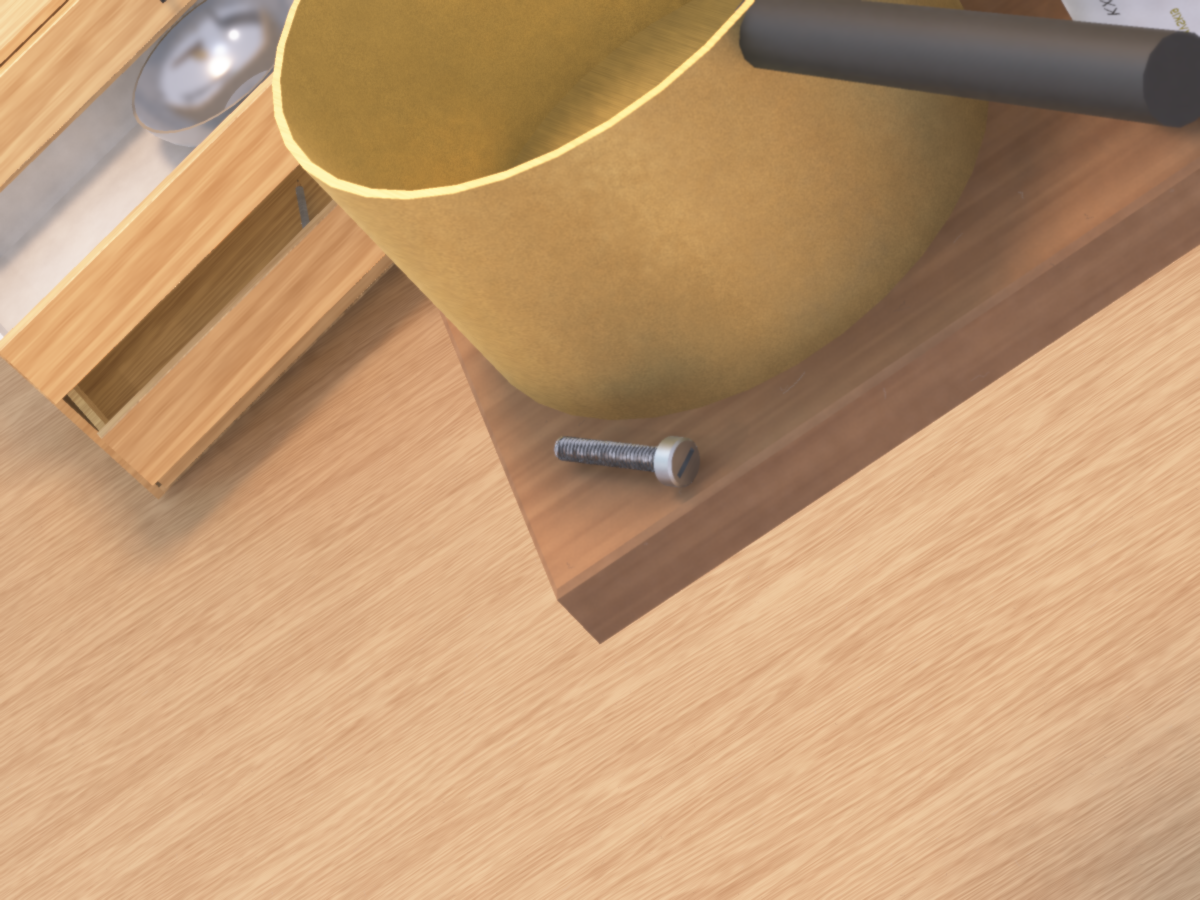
[request] Verify: the spot at column 1063, row 463 has smaller depth from the camera than the spot at column 352, row 296. Reply YES or NO.
[reply] YES
[request] closest to cam between the bolt at pixel column 661, row 459 and the spot at column 473, row 416?
[reply] Pretty sure it's the bolt at pixel column 661, row 459.
[request] Under 0.3 metres from the camera, the spot at column 577, row 321? Reply YES or NO.
[reply] NO
[request] Does the gap between the lens and the spot at column 831, row 35 exceed 1 metre? Reply YES or NO.
[reply] NO
